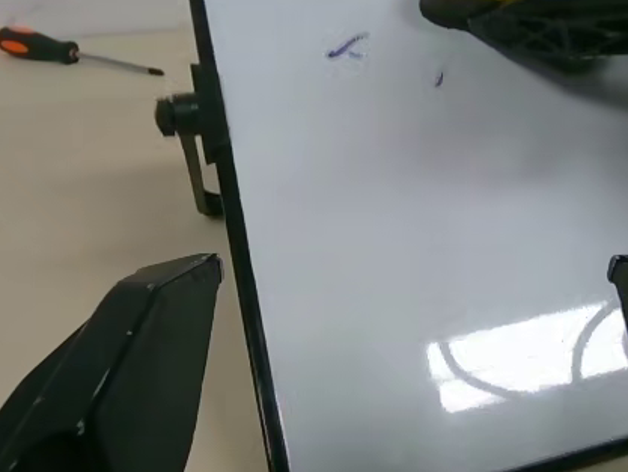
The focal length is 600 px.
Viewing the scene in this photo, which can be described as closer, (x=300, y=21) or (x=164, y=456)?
(x=164, y=456)

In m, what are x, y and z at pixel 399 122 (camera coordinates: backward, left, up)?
(-0.194, -0.028, 0.038)

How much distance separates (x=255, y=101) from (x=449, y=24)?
0.078 metres

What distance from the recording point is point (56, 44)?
42.5cm

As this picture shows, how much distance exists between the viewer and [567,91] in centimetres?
20.4

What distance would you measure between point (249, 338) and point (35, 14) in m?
0.407

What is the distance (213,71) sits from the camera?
0.193 metres

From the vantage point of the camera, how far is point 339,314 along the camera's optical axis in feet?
0.551

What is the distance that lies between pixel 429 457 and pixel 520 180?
92mm

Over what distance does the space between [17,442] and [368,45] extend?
0.175 meters

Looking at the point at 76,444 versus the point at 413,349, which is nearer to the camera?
the point at 76,444

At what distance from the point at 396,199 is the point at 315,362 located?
0.056m

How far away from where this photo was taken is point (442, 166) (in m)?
0.189

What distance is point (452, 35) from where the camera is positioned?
0.689ft

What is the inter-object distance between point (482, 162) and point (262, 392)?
0.328 ft

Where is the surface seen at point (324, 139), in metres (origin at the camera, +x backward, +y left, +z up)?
(-0.190, -0.003, 0.031)

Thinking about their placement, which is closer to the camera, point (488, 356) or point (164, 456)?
point (164, 456)

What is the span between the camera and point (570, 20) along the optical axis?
0.180 m

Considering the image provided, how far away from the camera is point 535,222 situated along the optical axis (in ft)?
0.599

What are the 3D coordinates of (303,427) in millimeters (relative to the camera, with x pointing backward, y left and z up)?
(-155, 3, -50)

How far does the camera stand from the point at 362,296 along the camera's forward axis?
0.170m
